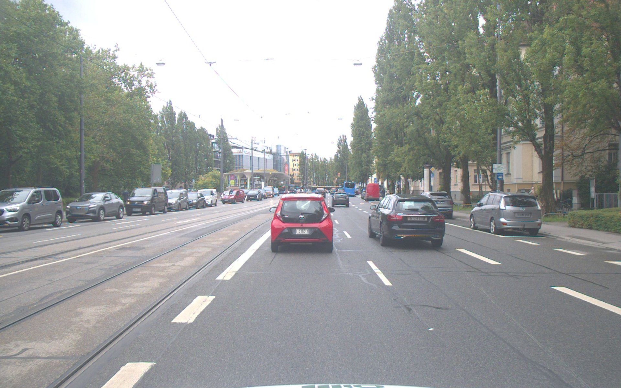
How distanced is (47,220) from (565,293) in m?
22.3

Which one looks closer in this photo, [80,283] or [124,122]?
[80,283]

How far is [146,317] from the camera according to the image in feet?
20.6

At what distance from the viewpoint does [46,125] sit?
4366 centimetres

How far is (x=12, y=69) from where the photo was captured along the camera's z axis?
32462mm

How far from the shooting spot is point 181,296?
763 cm

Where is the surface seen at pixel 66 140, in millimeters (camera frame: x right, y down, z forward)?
(-20280, -3892, 42482)

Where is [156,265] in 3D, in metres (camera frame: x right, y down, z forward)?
(-3.28, 1.47, 10.76)

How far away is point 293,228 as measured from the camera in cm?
1274

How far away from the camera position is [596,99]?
19566 millimetres

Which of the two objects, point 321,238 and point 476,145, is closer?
point 321,238

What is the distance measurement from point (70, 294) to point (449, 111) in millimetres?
32998

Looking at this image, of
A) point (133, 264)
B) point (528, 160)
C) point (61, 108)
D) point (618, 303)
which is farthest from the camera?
point (528, 160)

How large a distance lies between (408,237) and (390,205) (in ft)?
3.08

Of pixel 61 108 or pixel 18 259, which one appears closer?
pixel 18 259

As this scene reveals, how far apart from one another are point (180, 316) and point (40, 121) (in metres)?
40.9

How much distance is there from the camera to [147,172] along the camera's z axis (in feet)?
221

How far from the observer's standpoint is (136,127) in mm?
63504

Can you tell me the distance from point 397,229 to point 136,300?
815 centimetres

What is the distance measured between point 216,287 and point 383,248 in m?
7.00

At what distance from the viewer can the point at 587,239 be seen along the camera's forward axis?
17.5 meters

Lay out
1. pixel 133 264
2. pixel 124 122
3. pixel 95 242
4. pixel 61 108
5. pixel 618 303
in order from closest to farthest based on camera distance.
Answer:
pixel 618 303
pixel 133 264
pixel 95 242
pixel 61 108
pixel 124 122

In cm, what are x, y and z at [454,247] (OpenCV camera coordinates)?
(396, 155, 1493)
